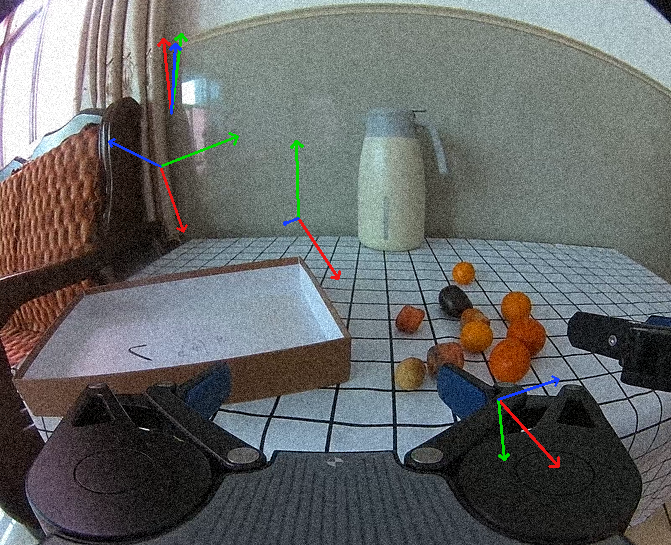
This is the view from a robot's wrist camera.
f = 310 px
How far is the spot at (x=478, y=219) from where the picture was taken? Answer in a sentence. The depth is 0.671 m.
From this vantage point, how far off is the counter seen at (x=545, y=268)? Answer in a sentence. It's 0.492 m away.
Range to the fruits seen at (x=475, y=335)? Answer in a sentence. It's 0.284 m away.
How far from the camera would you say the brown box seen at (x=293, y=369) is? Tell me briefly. 0.241 m from the camera.
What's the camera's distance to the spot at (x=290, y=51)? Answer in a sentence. The camera is 0.570 m from the spot at (x=290, y=51).
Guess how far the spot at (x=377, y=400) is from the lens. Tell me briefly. Approximately 0.243 m.
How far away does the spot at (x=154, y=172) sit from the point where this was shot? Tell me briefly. Maybe 0.673 m.
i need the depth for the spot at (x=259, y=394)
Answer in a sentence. That's 0.243 m.
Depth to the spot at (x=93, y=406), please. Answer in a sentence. Its depth is about 0.069 m.
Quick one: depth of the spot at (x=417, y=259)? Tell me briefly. About 0.547 m from the camera.
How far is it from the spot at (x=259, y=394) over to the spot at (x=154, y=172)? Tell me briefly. 0.708 m or so.
